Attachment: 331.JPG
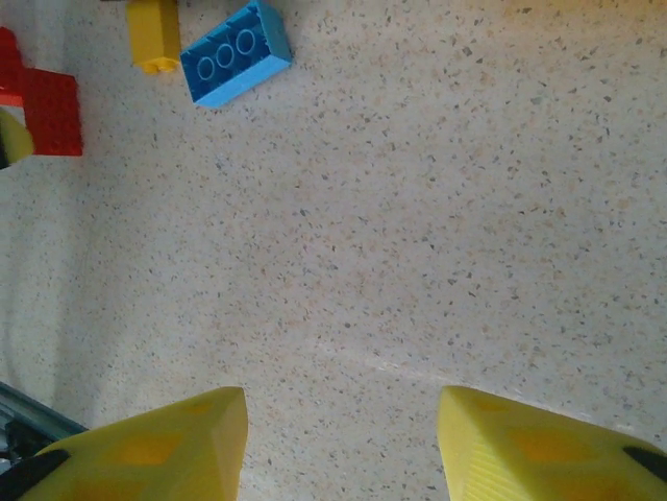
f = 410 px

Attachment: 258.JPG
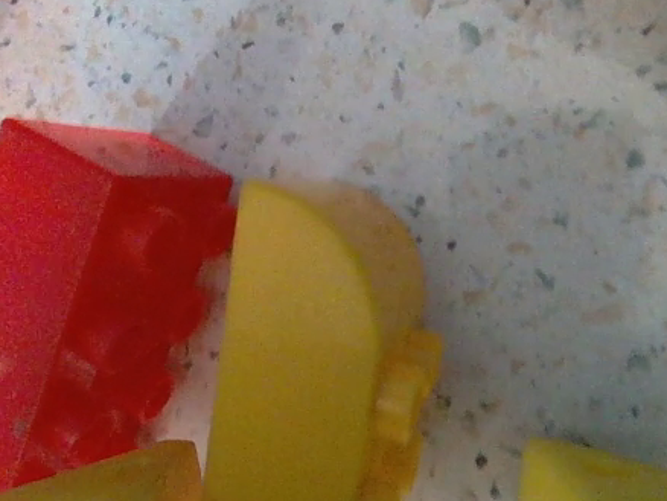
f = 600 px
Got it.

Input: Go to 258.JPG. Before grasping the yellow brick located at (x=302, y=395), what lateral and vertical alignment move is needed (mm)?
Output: 7 to the left, 27 up
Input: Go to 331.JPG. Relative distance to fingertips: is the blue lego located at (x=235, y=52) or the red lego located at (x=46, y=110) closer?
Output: blue lego
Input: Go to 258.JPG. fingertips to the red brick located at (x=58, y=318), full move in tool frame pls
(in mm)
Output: 40 to the left, 29 up, 2 back
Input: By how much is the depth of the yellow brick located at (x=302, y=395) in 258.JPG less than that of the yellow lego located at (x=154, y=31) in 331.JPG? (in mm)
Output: 193
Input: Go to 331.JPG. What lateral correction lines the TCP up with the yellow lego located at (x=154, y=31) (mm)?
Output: 120 to the left
